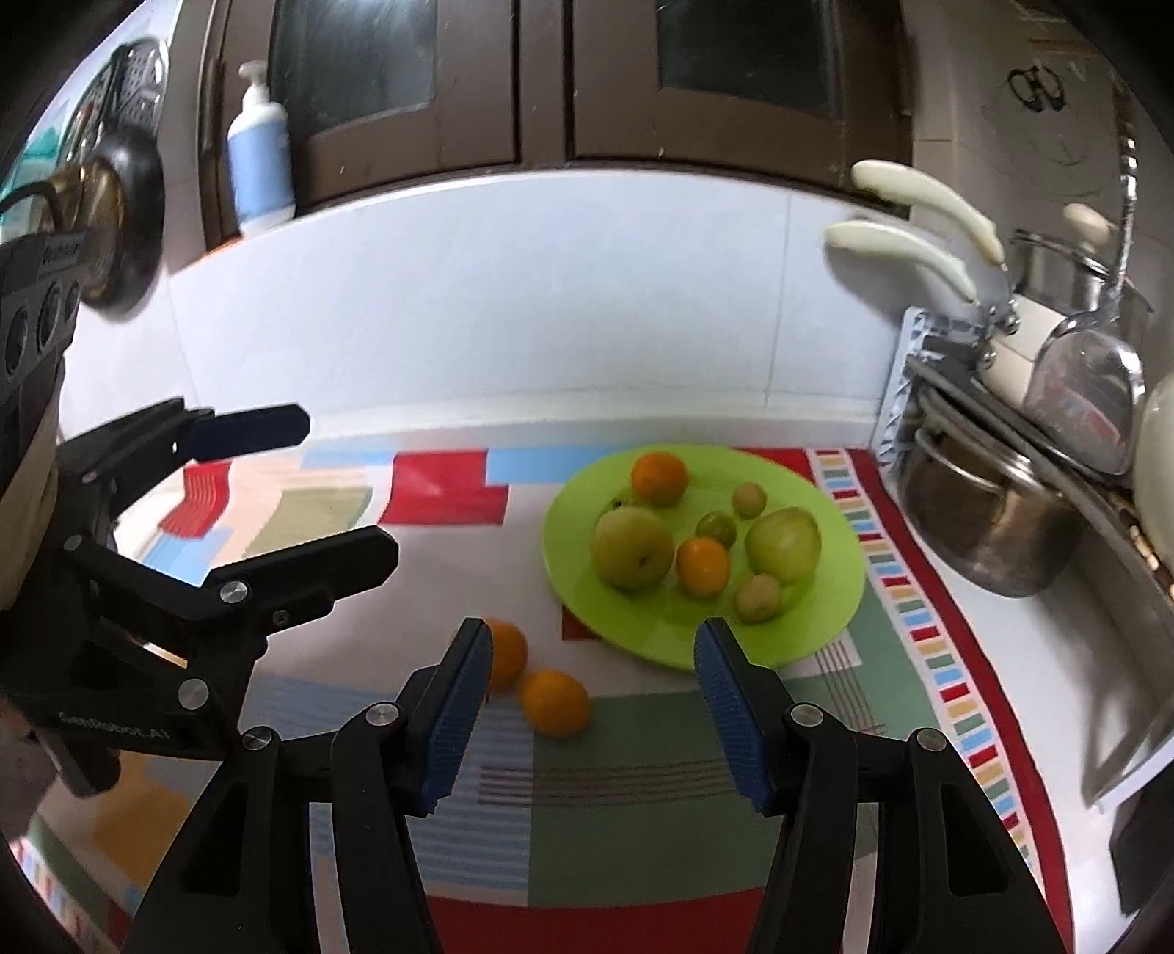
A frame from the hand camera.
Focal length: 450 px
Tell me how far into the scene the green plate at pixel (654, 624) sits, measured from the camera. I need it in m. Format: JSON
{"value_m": 0.245}
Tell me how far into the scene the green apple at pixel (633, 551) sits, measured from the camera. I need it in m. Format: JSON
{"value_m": 0.253}
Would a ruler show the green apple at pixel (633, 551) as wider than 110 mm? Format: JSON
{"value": false}
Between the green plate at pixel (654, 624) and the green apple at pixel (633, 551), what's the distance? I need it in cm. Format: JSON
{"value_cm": 4.3}
